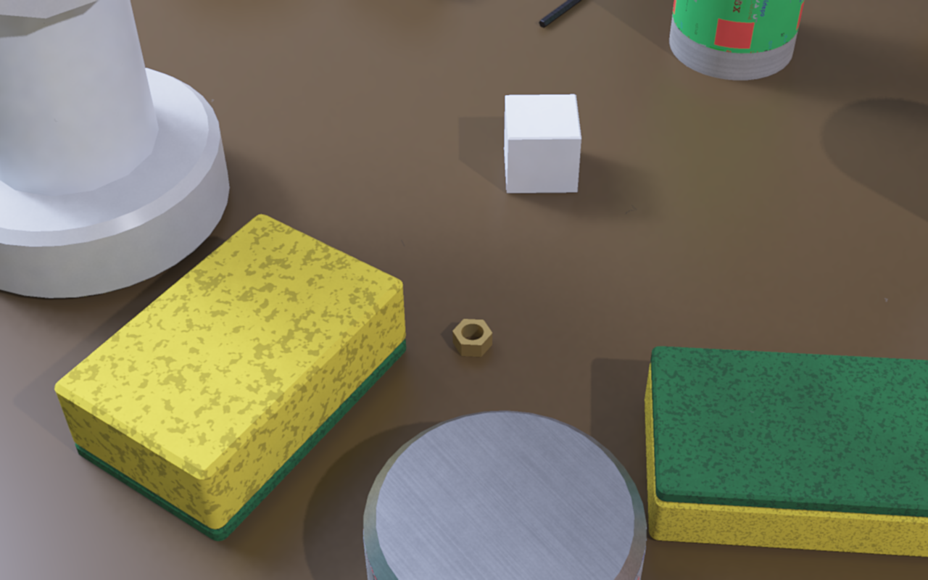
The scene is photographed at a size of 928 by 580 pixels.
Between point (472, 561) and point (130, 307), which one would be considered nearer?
point (472, 561)

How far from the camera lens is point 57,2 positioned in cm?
40.8

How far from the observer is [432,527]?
1.207ft

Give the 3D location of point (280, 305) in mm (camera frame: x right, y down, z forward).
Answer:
(-64, 5, 431)

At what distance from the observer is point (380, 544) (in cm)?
36.4

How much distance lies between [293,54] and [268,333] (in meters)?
0.22

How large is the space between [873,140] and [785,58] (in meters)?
0.06

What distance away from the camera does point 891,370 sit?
1.376 ft

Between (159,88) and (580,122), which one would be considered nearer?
(159,88)

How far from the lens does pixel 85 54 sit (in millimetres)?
442

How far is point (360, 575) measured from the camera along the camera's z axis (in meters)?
0.40

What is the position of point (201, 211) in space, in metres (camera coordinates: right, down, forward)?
(-0.104, -0.031, 0.495)

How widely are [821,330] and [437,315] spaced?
0.478 feet

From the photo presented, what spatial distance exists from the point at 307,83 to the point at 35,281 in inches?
6.74

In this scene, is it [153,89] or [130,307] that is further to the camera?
[153,89]

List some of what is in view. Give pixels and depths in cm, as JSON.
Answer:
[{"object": "sponge", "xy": [235, 373], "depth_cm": 40.9}, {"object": "nut", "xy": [472, 330], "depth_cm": 46.8}]

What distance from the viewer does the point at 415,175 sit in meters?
0.54

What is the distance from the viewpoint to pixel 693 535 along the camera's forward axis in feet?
1.31
